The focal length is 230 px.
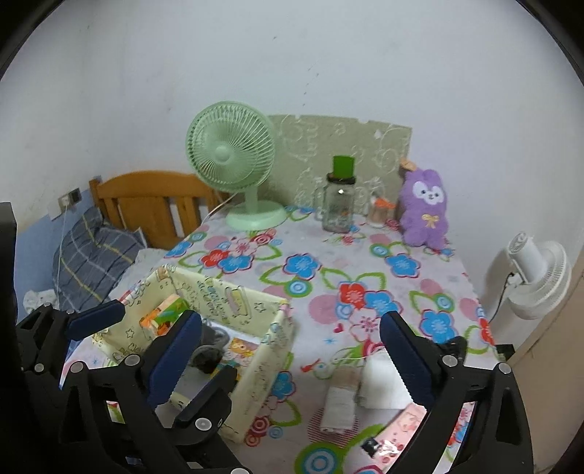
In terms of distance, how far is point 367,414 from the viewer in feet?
0.67

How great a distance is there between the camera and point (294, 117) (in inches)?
21.88

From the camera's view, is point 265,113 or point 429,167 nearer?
point 429,167

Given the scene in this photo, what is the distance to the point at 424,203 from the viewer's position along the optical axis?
0.48m

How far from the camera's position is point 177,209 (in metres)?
0.81

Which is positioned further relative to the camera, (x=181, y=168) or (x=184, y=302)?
(x=181, y=168)

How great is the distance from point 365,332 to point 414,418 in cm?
15.4

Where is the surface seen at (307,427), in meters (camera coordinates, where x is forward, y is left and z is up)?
(0.195, -0.020, -0.201)

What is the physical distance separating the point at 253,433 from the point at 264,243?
40.0 centimetres

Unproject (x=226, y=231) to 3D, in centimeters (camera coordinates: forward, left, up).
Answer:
(57.2, 16.5, 4.9)

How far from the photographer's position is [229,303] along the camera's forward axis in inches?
10.65

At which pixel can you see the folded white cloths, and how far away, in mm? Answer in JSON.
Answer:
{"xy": [380, 390], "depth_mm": 214}

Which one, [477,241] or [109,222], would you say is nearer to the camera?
[477,241]

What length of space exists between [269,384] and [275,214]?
460 millimetres

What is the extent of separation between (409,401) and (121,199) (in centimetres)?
127.1

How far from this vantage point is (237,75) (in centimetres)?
51.1

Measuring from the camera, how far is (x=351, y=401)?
207 mm

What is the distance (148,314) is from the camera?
0.854ft
